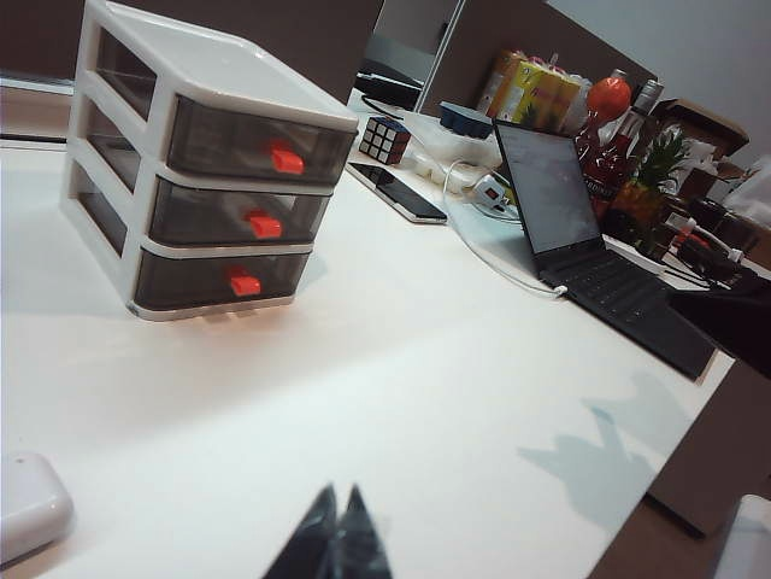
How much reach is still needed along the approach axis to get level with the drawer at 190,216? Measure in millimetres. 252 mm
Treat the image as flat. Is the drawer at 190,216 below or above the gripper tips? Above
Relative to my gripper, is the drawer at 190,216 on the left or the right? Left
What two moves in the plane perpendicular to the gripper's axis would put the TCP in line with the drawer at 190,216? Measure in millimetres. 119 mm to the left, 44 mm down
